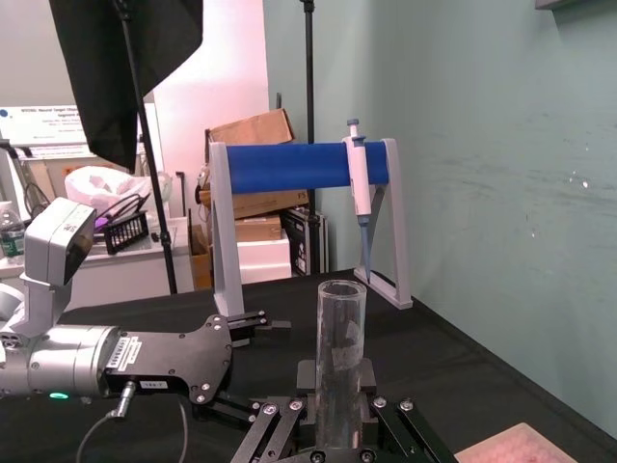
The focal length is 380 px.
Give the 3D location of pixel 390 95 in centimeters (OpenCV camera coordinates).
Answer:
(24.2, -43.7, 116.6)

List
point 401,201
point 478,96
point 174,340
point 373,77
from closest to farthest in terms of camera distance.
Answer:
1. point 174,340
2. point 401,201
3. point 478,96
4. point 373,77

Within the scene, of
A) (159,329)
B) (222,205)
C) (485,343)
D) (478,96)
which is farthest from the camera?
(485,343)

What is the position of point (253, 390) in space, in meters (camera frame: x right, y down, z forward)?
(-0.071, 0.184, 0.457)

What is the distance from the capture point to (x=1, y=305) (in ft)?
1.02

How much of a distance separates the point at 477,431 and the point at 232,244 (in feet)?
1.19

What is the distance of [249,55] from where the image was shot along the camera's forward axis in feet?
8.17

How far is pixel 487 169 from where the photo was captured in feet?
2.76

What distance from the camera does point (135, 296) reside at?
1.17 meters

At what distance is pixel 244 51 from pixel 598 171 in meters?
2.35

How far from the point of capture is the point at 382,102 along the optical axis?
1220 millimetres

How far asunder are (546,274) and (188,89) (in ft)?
7.70

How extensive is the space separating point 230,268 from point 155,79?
31.70 inches

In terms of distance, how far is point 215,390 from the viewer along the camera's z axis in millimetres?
293

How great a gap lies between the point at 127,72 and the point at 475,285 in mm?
1071

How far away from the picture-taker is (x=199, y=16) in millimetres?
1087

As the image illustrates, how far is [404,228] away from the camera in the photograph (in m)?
0.64

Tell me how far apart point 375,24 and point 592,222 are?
35.57 inches

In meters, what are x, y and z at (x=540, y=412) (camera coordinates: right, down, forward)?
(0.246, 0.189, 0.406)

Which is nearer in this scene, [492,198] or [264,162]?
[264,162]

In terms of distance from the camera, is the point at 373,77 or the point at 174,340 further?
the point at 373,77

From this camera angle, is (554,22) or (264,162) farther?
(554,22)

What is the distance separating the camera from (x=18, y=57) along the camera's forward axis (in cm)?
222.0
